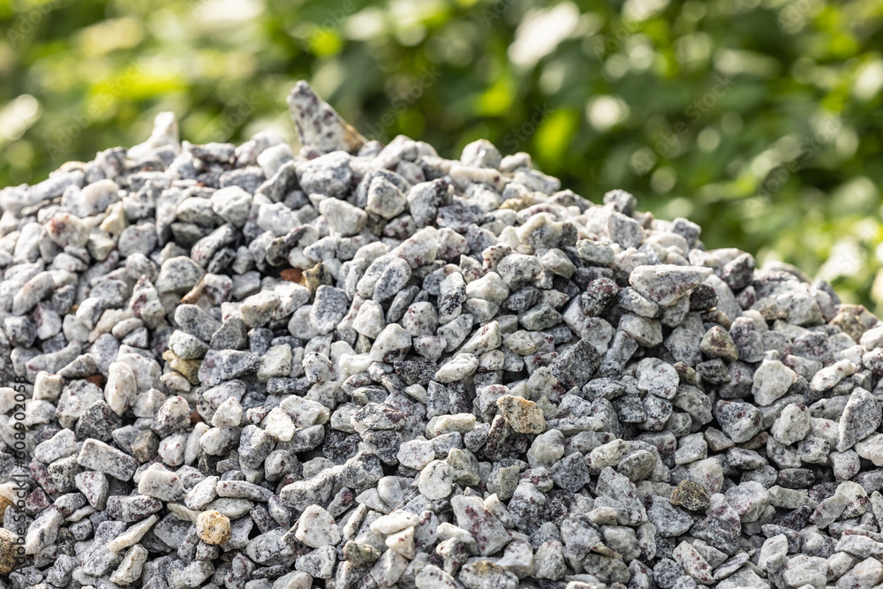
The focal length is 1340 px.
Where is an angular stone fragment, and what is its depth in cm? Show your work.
Location: (667, 281)
Endpoints: (630, 283), (711, 274)
Size in the image = sqrt((711 - 630)^2 + (283 - 274)^2) = 81 px
Real size: about 3.0 cm
Depth = focal length * real size / size in the image = 1340 * 3.0 / 81 = 49.6 cm
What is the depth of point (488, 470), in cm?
46.2
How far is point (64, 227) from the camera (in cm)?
53.9
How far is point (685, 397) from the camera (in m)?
0.48
